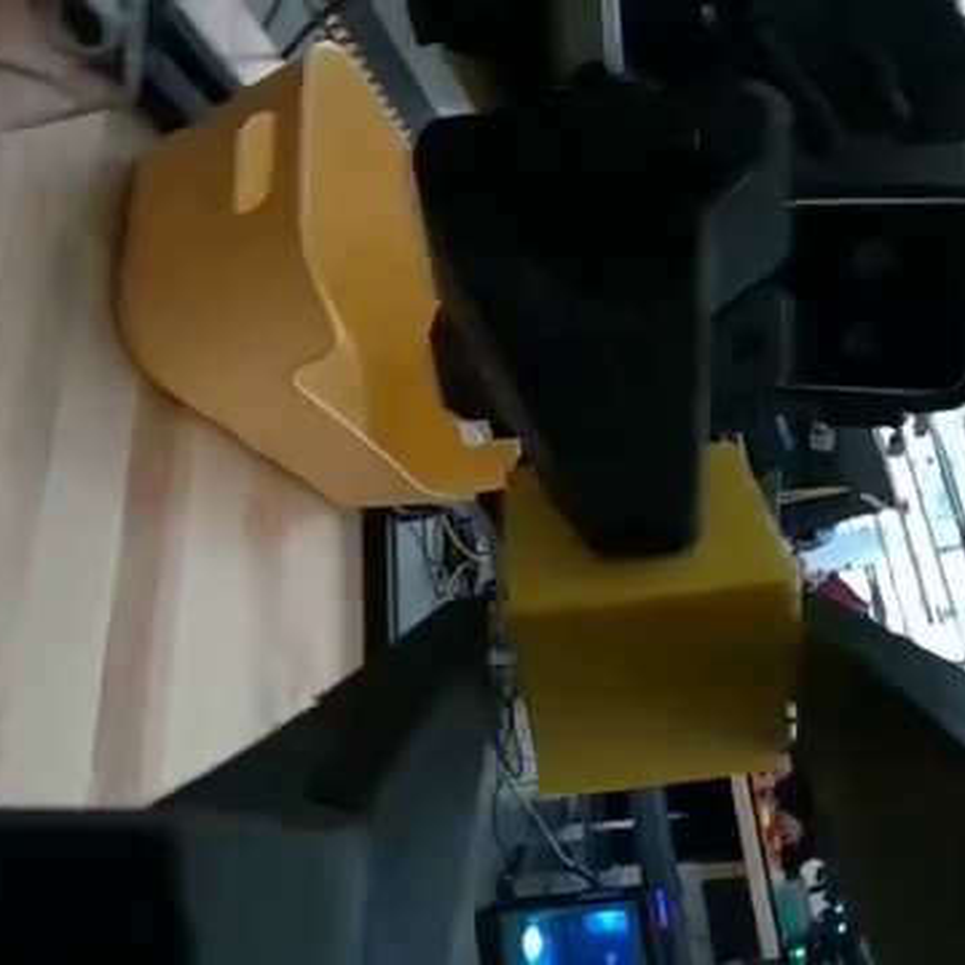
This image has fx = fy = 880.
From the fingertips, the distance to the yellow block at x=655, y=641 comes to 11 mm.
